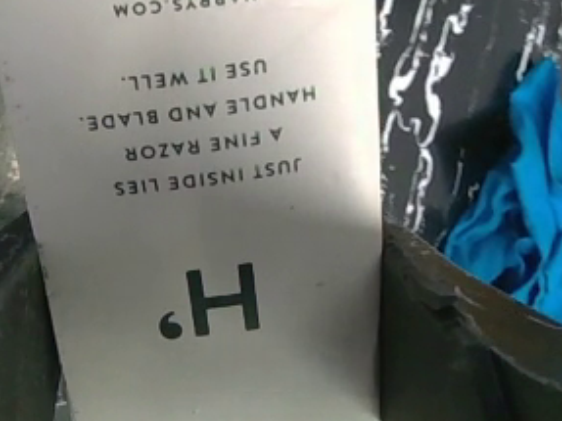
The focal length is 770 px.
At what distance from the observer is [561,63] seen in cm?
63.2

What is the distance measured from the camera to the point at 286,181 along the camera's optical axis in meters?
0.115

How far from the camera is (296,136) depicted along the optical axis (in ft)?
0.369

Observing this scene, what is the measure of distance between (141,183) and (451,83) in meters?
0.432

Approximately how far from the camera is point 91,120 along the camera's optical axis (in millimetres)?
106

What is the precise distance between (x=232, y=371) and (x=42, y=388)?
3.1 centimetres

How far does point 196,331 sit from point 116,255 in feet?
0.062

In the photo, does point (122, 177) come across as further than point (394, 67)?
No

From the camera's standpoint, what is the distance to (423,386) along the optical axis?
4.15 inches

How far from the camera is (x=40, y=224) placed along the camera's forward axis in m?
0.112

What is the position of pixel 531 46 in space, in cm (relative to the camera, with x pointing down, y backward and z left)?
(-12.7, -58.6, -19.2)

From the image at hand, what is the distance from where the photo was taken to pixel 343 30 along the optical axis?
107 mm

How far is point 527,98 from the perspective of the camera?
585mm

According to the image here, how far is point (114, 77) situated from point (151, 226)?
0.024 meters

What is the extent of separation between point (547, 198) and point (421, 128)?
15.1 centimetres

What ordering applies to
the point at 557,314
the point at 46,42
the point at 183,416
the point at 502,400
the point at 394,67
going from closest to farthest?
the point at 502,400 → the point at 46,42 → the point at 183,416 → the point at 394,67 → the point at 557,314

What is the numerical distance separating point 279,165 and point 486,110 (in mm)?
477

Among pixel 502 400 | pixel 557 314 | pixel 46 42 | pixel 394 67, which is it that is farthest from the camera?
pixel 557 314

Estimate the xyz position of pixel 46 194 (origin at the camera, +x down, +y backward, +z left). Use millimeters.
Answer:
(-2, -110, 34)

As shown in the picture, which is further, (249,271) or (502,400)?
(249,271)

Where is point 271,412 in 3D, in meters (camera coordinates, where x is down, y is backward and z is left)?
(0.034, -0.134, 0.002)

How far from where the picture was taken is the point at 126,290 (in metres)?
0.119

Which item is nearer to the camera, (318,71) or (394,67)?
(318,71)
